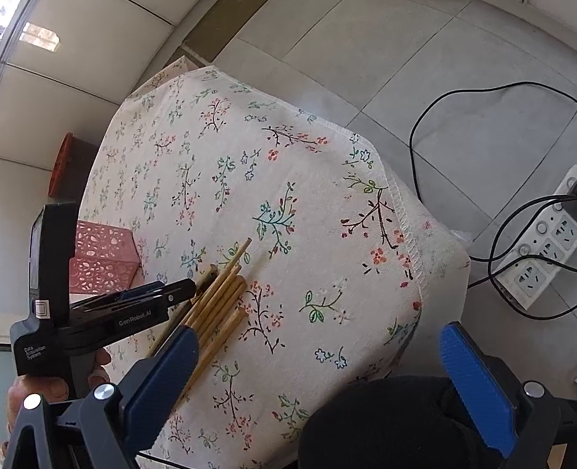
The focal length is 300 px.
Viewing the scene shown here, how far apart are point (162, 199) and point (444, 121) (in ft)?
1.388

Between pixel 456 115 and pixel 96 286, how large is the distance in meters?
0.576

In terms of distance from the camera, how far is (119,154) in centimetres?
47.5

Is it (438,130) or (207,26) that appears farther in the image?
(207,26)

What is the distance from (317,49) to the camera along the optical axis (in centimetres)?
58.4

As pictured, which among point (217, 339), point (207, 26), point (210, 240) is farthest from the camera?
point (207, 26)

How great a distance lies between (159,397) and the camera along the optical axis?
77 millimetres

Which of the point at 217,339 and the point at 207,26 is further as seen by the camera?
the point at 207,26

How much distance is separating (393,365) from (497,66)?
0.492 m

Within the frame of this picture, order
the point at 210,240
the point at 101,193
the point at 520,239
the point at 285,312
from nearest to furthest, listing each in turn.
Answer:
the point at 285,312, the point at 210,240, the point at 520,239, the point at 101,193

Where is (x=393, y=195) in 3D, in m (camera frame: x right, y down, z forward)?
(0.066, -0.025, 0.181)

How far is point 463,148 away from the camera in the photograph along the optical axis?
380 millimetres

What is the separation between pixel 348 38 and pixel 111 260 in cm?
60.8

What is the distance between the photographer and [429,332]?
18.0 cm

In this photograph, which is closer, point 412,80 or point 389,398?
point 389,398

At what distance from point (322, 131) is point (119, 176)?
1.265 ft

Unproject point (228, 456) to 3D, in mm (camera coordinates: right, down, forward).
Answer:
(-65, 213, 229)

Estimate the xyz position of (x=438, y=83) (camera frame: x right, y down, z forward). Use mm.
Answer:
(245, -259, 413)

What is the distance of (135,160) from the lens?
424 mm

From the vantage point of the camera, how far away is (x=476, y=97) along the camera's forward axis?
0.372 m

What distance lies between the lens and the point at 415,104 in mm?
436

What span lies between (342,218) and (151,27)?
122.5 cm

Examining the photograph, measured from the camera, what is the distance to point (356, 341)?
178 millimetres
